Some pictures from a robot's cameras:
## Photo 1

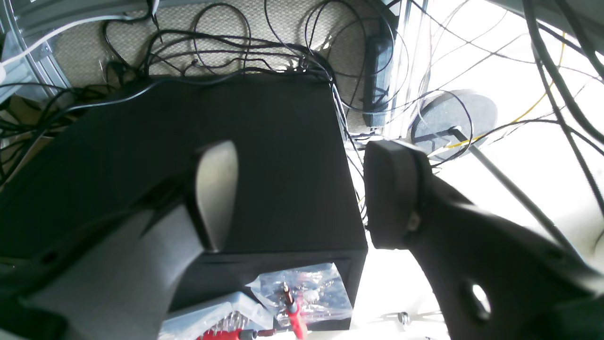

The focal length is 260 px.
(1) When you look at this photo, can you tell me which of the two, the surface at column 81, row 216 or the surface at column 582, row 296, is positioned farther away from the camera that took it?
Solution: surface at column 81, row 216
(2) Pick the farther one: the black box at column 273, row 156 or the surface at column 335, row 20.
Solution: surface at column 335, row 20
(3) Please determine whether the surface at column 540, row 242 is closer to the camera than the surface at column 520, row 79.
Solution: yes
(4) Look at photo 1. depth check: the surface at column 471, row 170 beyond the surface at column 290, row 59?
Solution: yes
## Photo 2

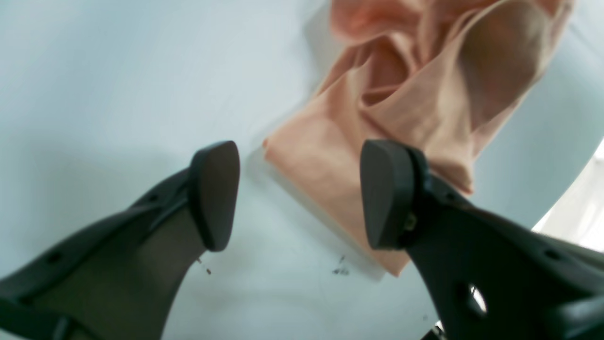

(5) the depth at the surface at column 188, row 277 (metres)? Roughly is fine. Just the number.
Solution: 0.22
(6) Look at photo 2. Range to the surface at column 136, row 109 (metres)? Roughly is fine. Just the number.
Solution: 0.21
